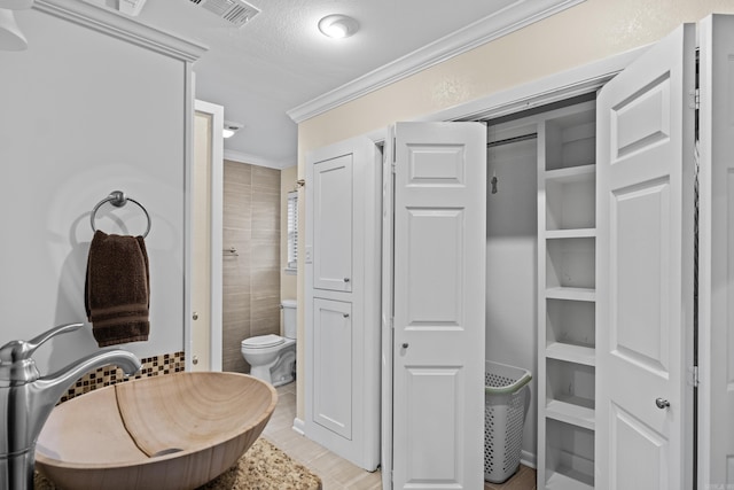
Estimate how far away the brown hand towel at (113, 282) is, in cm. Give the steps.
Edges: (115, 234), (115, 345)
Physical size ≈ 30.2 cm
Size in the image = 345 - 234 = 111 px
Focal length ≈ 380 px
Distance = focal length · physical size / size in the image = 380 · 30.2 / 111 = 103.4 cm
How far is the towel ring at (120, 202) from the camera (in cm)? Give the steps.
Edges: (89, 216), (150, 217)
Physical size ≈ 17.7 cm
Size in the image = √((150 - 89)² + (217 - 216)²) = 61 px
Distance = focal length · physical size / size in the image = 380 · 17.7 / 61 = 110.3 cm
